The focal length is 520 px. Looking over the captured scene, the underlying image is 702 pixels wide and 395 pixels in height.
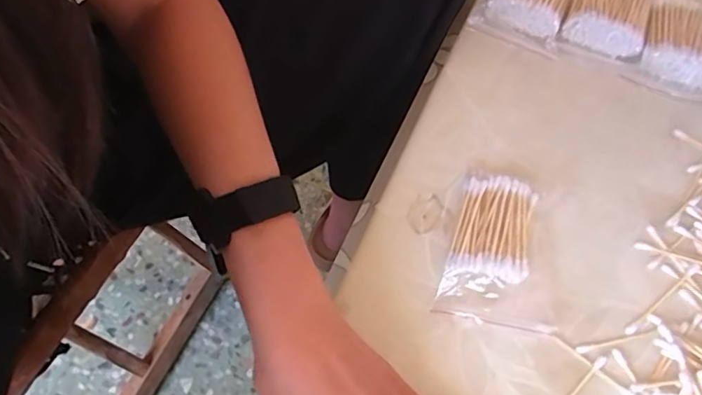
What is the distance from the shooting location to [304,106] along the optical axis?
18.28 inches

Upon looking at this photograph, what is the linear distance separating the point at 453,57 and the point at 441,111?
0.173ft

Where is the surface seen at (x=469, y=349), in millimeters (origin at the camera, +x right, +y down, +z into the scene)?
(75, 96, 342)

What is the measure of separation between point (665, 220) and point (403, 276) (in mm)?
191

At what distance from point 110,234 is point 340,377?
0.886ft

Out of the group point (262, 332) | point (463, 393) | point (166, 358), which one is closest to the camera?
point (262, 332)

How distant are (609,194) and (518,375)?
0.148 m

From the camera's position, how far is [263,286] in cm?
28.1

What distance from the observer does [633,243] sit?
0.376 m

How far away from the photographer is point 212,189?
289 mm

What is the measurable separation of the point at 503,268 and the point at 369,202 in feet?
0.329

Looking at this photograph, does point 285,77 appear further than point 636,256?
Yes

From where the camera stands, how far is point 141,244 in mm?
765

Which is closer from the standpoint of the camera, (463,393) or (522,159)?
(463,393)

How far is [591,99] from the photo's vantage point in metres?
0.421

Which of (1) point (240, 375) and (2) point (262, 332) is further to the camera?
(1) point (240, 375)

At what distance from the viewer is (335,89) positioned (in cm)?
44.0

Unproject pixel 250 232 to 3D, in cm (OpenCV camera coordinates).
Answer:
(-5.5, 1.9, 28.1)

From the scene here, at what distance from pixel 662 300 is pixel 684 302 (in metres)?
0.014

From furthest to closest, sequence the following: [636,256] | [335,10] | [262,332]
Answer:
[335,10]
[636,256]
[262,332]

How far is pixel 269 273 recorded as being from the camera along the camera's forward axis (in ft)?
0.924

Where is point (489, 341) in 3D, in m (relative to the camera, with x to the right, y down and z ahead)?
(0.088, 0.092, 0.345)

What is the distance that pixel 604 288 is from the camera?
1.192 ft
